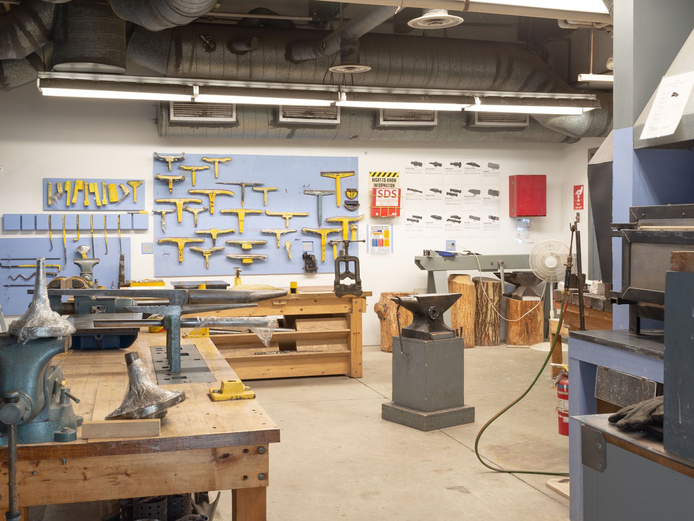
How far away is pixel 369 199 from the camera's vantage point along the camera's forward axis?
782 centimetres

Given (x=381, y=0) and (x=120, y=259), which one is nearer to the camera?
(x=381, y=0)

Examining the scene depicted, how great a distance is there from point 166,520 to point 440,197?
5.99 m

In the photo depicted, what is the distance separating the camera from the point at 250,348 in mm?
6016

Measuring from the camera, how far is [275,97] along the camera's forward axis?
579 cm

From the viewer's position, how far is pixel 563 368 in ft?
12.5

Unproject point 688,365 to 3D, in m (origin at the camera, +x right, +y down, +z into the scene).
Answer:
(0.73, 0.22, 1.48)

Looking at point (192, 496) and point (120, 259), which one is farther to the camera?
point (120, 259)

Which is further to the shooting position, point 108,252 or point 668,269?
point 108,252

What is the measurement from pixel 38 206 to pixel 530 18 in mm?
5573

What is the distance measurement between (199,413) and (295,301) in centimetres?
394

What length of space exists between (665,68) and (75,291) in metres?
2.78

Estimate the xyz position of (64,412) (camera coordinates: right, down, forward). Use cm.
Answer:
(-78, 42, 188)

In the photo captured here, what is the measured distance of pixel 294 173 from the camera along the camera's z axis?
7.53 meters

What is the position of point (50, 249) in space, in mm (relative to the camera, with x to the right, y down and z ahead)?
(-2965, -109, 6827)

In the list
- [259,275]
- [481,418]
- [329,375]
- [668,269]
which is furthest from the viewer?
[259,275]

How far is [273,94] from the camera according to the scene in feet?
19.1

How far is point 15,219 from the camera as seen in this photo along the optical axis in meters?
6.72

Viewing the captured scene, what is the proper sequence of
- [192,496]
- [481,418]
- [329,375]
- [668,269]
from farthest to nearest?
[329,375], [481,418], [192,496], [668,269]

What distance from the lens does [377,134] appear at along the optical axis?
749 centimetres

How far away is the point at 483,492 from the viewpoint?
140 inches

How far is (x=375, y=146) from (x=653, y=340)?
5.52 metres

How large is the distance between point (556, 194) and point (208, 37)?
474cm
